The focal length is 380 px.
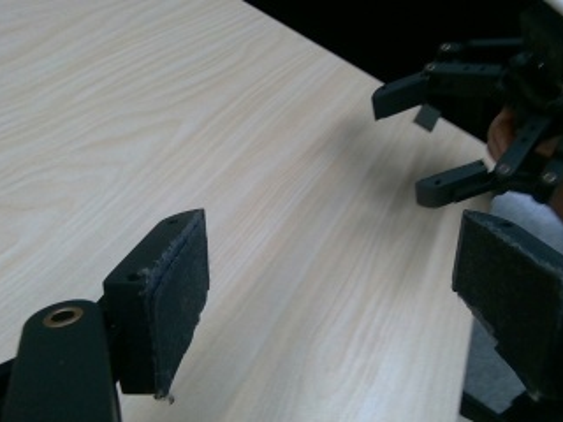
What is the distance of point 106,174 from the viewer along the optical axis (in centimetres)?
22.6

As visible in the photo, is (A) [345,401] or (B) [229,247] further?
(B) [229,247]

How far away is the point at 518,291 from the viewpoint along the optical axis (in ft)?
0.243

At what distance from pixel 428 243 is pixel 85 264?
0.215m

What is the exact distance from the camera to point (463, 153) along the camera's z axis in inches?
14.29

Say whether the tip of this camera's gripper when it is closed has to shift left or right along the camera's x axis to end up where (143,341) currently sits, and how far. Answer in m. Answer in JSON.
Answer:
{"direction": "left", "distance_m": 0.040}

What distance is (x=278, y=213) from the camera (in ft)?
0.806

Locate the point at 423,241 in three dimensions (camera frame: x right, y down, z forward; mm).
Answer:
(101, 22, 269)

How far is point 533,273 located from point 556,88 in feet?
0.648

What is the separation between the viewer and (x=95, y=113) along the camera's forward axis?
0.836 ft

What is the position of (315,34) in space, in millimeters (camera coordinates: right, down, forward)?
(40, -206, 443)

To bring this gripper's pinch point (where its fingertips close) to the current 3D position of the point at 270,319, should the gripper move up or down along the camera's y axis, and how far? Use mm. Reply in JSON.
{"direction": "down", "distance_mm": 49}

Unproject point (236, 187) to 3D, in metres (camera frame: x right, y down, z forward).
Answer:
(-0.029, -0.015, 0.249)

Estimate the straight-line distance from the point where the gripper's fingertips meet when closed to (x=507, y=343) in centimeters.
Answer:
5.2

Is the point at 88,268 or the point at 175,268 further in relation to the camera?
the point at 88,268

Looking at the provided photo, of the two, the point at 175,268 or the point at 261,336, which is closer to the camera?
the point at 175,268

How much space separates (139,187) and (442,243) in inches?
8.22

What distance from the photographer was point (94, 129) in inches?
9.66

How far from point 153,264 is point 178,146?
0.648ft

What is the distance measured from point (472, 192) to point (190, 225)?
18.1cm

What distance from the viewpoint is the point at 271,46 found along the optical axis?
381mm

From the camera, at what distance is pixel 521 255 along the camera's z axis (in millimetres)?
73

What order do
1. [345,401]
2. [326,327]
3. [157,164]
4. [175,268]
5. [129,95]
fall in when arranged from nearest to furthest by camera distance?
[175,268] → [345,401] → [326,327] → [157,164] → [129,95]

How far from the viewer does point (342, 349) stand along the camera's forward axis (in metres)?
0.199

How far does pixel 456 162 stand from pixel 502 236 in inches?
11.67

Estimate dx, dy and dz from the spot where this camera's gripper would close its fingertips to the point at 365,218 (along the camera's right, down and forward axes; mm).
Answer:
(44, -2, 153)

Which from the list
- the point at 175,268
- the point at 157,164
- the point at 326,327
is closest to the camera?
the point at 175,268
